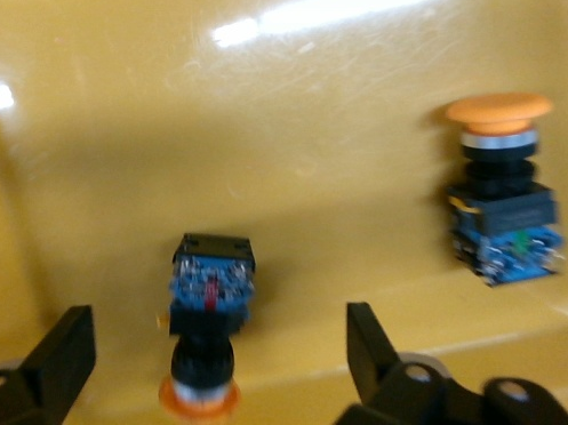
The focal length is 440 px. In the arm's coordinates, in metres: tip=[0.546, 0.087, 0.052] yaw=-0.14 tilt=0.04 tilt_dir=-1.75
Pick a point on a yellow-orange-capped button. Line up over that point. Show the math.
Yellow-orange-capped button: at (492, 115)
Spot straight below the gripper: (223, 286)
Error right in the image: about 0.111 m
Error up in the image: about 0.070 m
Image right, in the arm's axes = (cos(yaw), sin(yaw)) = (cos(-0.14), sin(-0.14)) = (0.990, -0.140)
Image up, in the arm's axes = (-sin(yaw), cos(yaw)) = (0.140, 0.990)
Move = error right * image right + error up * image up = 0.111 * (0.990, -0.140) + 0.070 * (0.140, 0.990) = (0.120, 0.054) m
Goal = tip + move = (0.546, 0.087) + (0.120, 0.054) = (0.666, 0.141) m
Length of the move = sqrt(0.120^2 + 0.054^2) = 0.132 m
Lined up before moving (within 0.02 m)? 0.132 >= 0.02, so no
